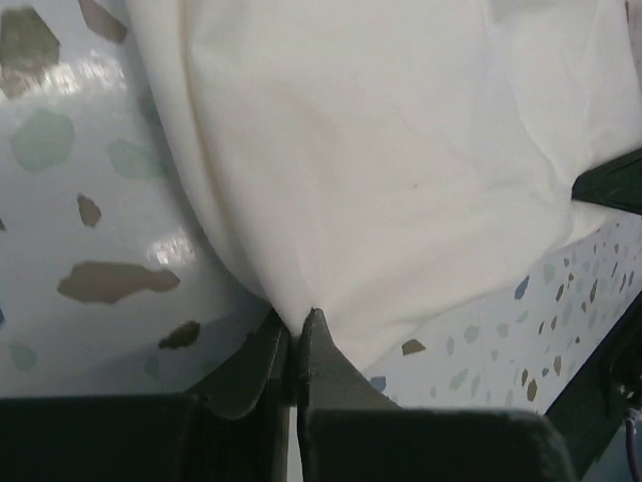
What's the camera's distance to the point at x=368, y=390?
A: 1.6 cm B: 16.8 cm C: 3.5 cm D: 7.7 cm
Answer:
D: 7.7 cm
I'm trying to figure out how much farther back the point at x=570, y=124 is than the point at x=214, y=79. Any idea?
A: 25.2 cm B: 53.8 cm C: 114.8 cm D: 11.8 cm
Answer:
D: 11.8 cm
Check: the point at x=567, y=8 nearer than 12 cm to camera?
A: No B: Yes
Answer:
A: No
What depth would a depth sensor at the camera report for the point at x=230, y=300?
A: 6.8 cm B: 13.8 cm
Answer:
B: 13.8 cm
